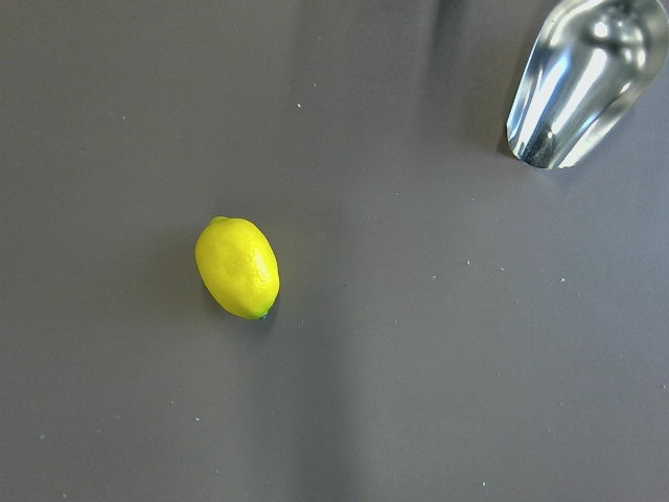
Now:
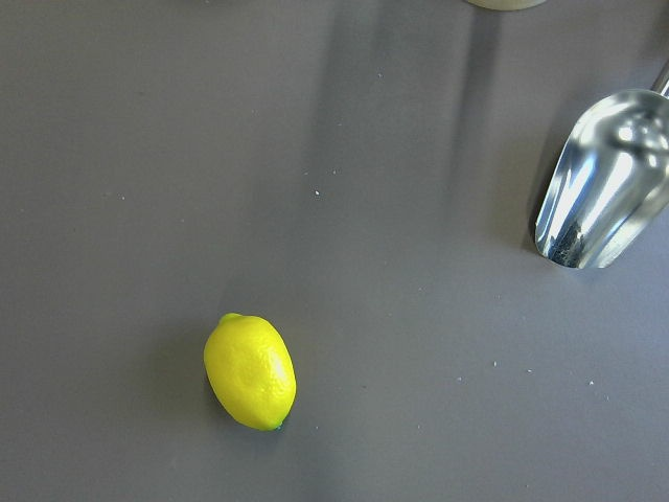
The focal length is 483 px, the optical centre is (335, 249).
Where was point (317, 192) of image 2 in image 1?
[299, 105]
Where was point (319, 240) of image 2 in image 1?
[302, 150]
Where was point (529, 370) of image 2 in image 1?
[501, 268]
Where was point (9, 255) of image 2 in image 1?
[29, 173]
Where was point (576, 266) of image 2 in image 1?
[547, 166]
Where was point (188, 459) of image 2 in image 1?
[191, 349]
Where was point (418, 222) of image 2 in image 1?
[396, 130]
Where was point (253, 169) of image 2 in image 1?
[239, 86]
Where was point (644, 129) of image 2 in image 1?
[619, 23]
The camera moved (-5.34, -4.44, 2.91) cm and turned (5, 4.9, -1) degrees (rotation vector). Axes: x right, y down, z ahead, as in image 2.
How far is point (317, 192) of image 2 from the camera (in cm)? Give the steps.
In image 1: (299, 105)
Lens distortion: small
Without the rotation = (299, 105) rotated by (-5, -4.9, 1) degrees = (260, 148)
Parallax in x = 260 - 317 = -57 px
Pixels from centre = 260 - 335 = -75 px
Depth = (focal length * move right - pixels from centre * move ahead) / parallax = (483 * (-5.34) - (-75) * 2.91) / (-57) = (-2579.22 - (-218.25)) / (-57) = -2360.97 / (-57) = 41.4 cm
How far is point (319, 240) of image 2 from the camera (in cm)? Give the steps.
In image 1: (302, 150)
Lens distortion: small
Without the rotation = (302, 150) rotated by (-5, -4.9, 1) degrees = (262, 192)
Parallax in x = 262 - 319 = -57 px
Pixels from centre = 262 - 335 = -73 px
Depth = (focal length * move right - pixels from centre * move ahead) / parallax = (483 * (-5.34) - (-73) * 2.91) / (-57) = (-2579.22 - (-212.43)) / (-57) = -2366.79 / (-57) = 41.5 cm
